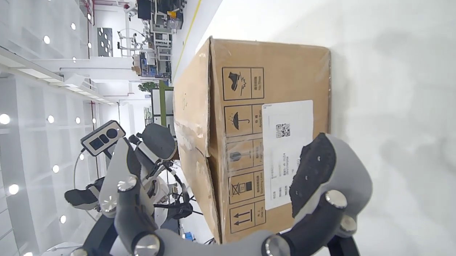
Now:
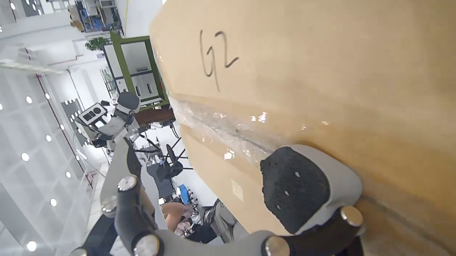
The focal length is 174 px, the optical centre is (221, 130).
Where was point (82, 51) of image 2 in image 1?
[134, 90]
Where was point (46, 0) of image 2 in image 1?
[118, 47]
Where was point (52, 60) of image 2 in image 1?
[108, 92]
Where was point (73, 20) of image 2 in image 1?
[134, 66]
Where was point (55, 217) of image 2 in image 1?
[59, 235]
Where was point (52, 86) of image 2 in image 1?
[100, 113]
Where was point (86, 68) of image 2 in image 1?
[133, 104]
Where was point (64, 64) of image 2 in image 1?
[116, 98]
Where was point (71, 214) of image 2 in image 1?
[75, 234]
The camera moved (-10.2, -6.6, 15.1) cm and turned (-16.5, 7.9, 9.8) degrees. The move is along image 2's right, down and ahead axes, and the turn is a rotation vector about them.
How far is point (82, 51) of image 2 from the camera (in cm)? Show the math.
In image 1: (134, 90)
Lens distortion: too large to triangulate
Estimated depth ≈ 494.4 cm
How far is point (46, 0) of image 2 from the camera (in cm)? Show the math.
In image 1: (118, 47)
Lens distortion: too large to triangulate
Estimated depth ≈ 393.8 cm
